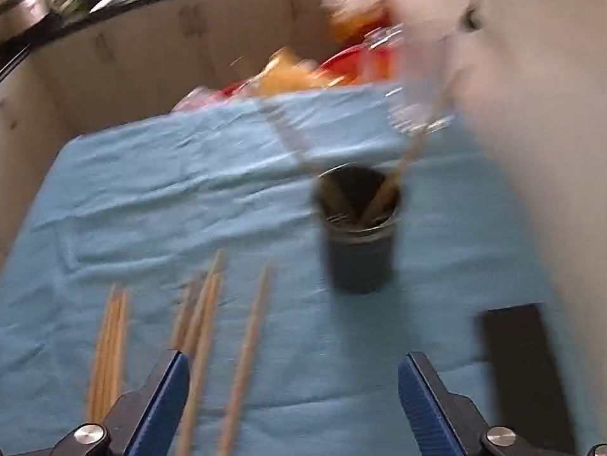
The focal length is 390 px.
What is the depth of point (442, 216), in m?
0.42
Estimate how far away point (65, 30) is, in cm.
118.8
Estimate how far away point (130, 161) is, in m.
0.57
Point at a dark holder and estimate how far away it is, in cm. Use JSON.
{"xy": [357, 255], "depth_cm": 32.6}
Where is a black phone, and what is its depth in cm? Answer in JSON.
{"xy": [516, 347], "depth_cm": 30.8}
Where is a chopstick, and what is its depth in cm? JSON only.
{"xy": [230, 425], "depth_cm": 31.0}
